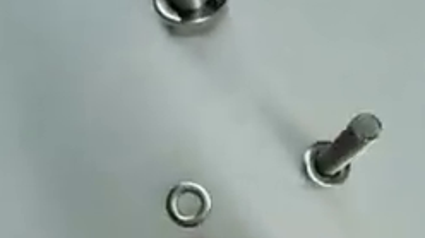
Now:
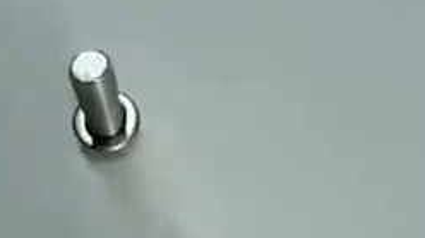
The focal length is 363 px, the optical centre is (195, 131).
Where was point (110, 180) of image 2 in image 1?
[198, 56]
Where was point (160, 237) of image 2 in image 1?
[264, 111]
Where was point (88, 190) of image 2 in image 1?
[176, 74]
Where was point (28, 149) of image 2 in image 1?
[102, 45]
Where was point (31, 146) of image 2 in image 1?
[106, 41]
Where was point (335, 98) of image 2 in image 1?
out of view
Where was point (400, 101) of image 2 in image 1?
out of view
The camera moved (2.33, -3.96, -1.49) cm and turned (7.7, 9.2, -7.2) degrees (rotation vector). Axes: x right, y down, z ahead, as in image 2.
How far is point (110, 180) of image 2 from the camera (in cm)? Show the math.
Match in image 1: (198, 56)
Lens distortion: small
Without the rotation = (198, 56) rotated by (-7.7, -9.2, 7.2) degrees = (146, 103)
Parallax in y = 103 - 180 = -77 px
Pixels from centre = 103 - 131 = -28 px
Depth = (focal length * move down - pixels from centre * move ahead) / parallax = (363 * (-3.96) - (-28) * (-1.49)) / (-77) = (-1437.48 - 41.72) / (-77) = -1479.2 / (-77) = 19.2 cm
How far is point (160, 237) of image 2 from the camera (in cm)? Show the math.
Match in image 1: (264, 111)
Lens distortion: small
Without the rotation = (264, 111) rotated by (-7.7, -9.2, 7.2) degrees = (204, 165)
Parallax in y = 165 - 237 = -72 px
Pixels from centre = 165 - 131 = 34 px
Depth = (focal length * move down - pixels from centre * move ahead) / parallax = (363 * (-3.96) - 34 * (-1.49)) / (-72) = (-1437.48 - (-50.66)) / (-72) = -1386.82 / (-72) = 19.3 cm
